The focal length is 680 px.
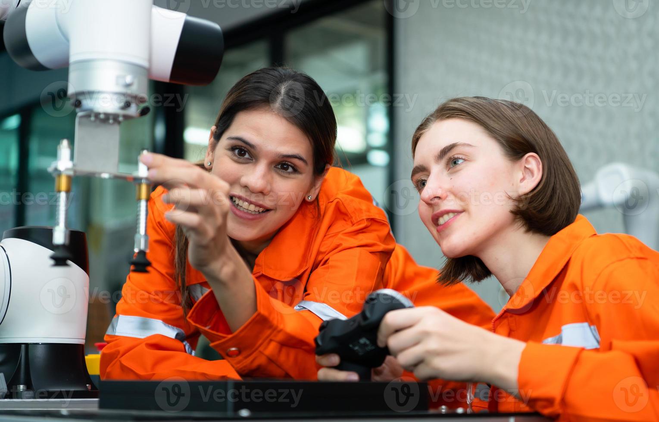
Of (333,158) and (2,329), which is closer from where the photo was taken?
(2,329)

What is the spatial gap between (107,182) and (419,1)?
2135 millimetres

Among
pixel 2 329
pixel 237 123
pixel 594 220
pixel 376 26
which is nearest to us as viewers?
pixel 2 329

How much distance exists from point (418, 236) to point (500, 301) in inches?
23.6

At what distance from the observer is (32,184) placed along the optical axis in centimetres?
406

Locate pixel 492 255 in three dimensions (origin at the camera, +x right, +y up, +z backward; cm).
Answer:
(29, -8, -122)

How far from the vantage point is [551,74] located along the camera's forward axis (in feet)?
9.66

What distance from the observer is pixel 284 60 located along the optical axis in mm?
4129

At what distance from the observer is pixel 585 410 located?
772 mm

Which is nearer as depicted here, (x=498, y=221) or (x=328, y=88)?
(x=498, y=221)

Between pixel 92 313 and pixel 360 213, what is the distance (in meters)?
3.19

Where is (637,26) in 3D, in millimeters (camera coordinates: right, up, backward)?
(1185, 713, -2605)

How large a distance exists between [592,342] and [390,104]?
2.78 meters

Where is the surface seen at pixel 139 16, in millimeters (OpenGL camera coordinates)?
(-233, 239, -831)

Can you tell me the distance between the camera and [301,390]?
2.27ft

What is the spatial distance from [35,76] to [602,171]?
3498mm

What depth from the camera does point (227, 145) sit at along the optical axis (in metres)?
1.33

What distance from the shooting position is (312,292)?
124cm

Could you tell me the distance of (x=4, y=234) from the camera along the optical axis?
1.17 metres

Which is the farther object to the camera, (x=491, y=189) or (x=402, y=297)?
(x=491, y=189)

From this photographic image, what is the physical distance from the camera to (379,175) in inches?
144

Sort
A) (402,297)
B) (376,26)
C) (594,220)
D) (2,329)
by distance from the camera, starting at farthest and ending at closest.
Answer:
(376,26), (594,220), (2,329), (402,297)

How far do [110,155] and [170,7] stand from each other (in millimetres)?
2939
